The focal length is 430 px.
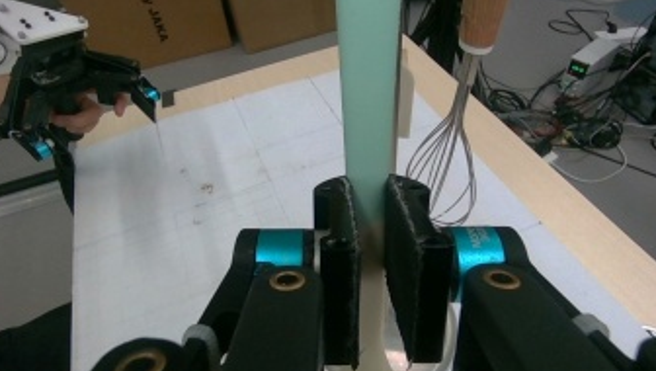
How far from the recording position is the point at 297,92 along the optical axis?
67.0cm

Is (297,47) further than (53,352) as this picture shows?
Yes

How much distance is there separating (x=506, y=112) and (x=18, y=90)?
1.478m

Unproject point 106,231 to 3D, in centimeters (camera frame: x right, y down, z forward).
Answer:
(-26.9, 5.6, 51.0)

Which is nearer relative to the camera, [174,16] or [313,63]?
[313,63]

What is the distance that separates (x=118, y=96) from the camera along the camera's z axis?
1.467ft

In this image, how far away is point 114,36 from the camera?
1.846 meters

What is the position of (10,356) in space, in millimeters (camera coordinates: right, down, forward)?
(-411, 222, 537)

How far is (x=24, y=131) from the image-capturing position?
0.386 metres

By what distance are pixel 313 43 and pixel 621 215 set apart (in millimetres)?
1447

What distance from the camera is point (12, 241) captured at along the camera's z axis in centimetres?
134.1

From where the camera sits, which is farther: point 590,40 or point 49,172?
point 590,40

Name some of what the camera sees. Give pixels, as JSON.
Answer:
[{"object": "mint spatula", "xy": [369, 79]}, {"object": "whisk", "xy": [457, 149]}]

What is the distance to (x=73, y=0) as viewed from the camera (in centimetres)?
169.8

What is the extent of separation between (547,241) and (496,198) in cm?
7.3

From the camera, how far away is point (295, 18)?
6.537ft

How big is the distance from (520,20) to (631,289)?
195.1cm

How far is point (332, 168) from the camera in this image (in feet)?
1.805
